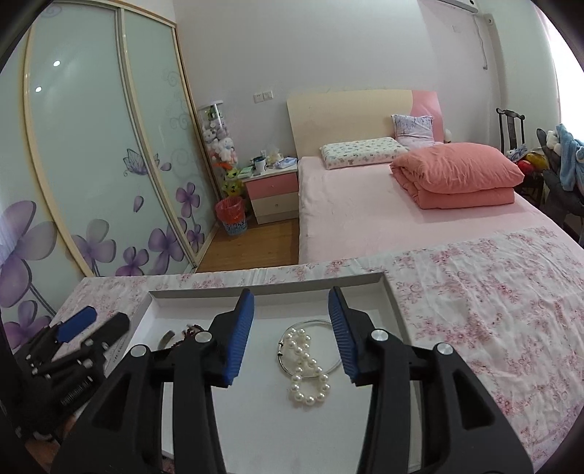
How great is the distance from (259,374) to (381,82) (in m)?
2.250

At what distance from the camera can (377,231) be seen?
2.910ft

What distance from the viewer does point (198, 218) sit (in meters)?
1.810

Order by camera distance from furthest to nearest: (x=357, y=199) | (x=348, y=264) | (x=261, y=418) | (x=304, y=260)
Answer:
(x=357, y=199)
(x=304, y=260)
(x=348, y=264)
(x=261, y=418)

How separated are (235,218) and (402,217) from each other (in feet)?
4.458

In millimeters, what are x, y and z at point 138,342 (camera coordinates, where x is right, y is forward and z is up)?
(-211, 232, -145)

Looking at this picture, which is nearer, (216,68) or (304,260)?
(304,260)

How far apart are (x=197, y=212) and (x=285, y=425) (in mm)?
1886

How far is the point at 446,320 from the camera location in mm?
193

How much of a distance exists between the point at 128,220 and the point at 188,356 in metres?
1.333

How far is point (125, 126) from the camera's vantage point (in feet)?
3.233

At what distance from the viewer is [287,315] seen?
0.823 feet

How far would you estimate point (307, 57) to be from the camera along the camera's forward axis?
1.516 metres

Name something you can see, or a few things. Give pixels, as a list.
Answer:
- flowered cloth (493, 310)
- pearl bracelet (307, 368)

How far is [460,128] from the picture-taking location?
5.561 ft

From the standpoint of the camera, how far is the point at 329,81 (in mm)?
1632

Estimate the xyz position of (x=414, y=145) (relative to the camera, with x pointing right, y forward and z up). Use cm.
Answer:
(101.4, 154.8, 75.5)

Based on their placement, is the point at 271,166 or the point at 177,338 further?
the point at 271,166
